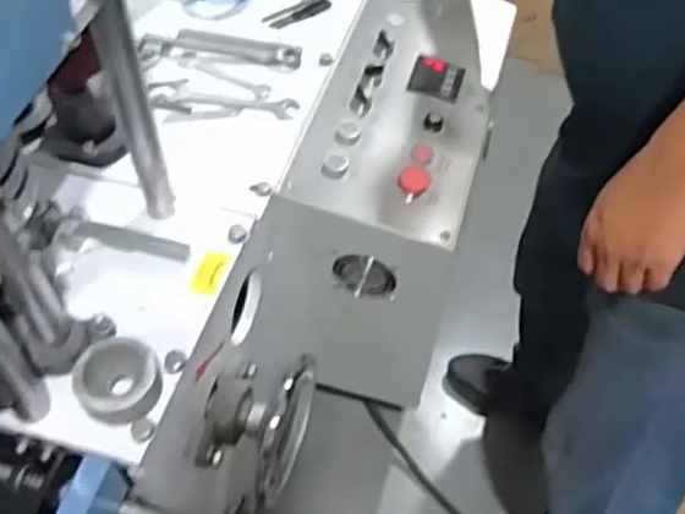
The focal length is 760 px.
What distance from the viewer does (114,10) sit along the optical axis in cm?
66.6

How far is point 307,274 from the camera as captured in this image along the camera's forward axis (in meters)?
1.236

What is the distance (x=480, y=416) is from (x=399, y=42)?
0.768 metres

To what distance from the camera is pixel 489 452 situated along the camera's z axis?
1469mm

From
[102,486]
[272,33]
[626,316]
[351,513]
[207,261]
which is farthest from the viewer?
[351,513]

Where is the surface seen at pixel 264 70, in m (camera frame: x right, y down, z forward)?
(-0.106, -0.255, 1.047)

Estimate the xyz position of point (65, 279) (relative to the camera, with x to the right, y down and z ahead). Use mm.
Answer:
(-298, 24, 832)

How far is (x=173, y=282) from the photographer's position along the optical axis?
833mm

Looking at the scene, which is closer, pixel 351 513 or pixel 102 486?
pixel 102 486

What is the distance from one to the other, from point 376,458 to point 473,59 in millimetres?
761

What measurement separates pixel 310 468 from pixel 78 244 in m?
0.726

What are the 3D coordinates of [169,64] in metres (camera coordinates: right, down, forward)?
(-0.235, -0.262, 1.047)

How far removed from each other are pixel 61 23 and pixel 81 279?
352 millimetres

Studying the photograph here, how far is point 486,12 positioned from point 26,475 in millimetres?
929

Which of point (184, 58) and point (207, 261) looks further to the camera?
point (184, 58)

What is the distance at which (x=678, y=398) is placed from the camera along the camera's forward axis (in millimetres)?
767

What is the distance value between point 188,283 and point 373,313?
2.309 ft

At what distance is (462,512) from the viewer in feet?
4.782

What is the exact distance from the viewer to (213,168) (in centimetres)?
93.8

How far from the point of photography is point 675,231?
0.586 m

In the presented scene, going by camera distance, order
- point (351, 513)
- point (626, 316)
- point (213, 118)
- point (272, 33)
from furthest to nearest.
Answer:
1. point (351, 513)
2. point (272, 33)
3. point (213, 118)
4. point (626, 316)

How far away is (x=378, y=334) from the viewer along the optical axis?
4.879ft
